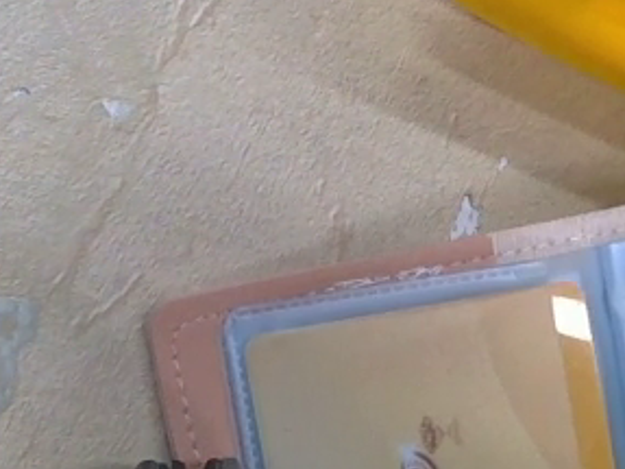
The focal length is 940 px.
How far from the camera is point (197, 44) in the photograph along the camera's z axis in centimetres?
15.1

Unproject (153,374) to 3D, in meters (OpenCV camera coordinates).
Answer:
(-0.026, 0.022, 0.148)

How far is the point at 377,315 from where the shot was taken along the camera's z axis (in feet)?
0.490

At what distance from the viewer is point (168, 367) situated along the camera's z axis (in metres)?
0.148

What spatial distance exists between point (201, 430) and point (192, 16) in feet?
0.215

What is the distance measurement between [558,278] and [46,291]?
0.267 feet

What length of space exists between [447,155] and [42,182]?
70 mm

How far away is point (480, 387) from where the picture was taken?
15.0 centimetres

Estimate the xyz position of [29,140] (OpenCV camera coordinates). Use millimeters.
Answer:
(-43, -14, 141)

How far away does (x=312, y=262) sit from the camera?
0.158m

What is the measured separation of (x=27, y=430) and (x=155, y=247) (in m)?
0.035

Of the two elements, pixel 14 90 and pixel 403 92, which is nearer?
pixel 14 90

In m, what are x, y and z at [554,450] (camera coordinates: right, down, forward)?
(0.038, 0.035, 0.150)

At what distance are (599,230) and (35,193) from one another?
0.091 metres

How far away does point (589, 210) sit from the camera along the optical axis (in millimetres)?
179

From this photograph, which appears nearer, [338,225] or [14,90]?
[14,90]

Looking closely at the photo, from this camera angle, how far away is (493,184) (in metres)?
0.172

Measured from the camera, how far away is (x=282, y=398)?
0.146 meters

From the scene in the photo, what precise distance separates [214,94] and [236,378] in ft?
0.149

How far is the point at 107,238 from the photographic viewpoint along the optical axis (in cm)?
14.5
